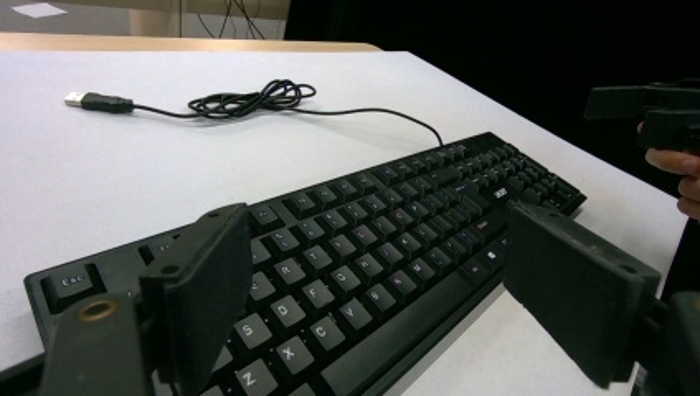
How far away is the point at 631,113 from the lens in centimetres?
27.4

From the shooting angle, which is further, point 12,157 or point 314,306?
point 12,157

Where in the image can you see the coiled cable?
(248,99)

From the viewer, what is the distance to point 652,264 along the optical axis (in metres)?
0.333

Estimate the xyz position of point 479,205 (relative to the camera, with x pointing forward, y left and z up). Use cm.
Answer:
(29.1, -10.5, -0.6)

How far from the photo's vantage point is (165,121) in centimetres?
29.8

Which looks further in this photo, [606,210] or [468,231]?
[606,210]

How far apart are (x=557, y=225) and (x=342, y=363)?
0.373ft

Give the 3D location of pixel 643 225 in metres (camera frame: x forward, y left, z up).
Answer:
(0.392, -0.323, -0.030)

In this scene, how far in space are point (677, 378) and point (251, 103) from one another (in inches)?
13.23

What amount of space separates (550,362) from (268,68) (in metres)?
0.409

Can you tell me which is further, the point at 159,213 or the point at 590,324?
the point at 159,213

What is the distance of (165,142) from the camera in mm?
276

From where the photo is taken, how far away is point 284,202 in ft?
0.752

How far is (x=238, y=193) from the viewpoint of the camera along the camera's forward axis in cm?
25.5

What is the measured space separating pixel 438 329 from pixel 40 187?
0.245 meters

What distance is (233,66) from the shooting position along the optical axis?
41.7cm

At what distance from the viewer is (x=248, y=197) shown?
0.255m
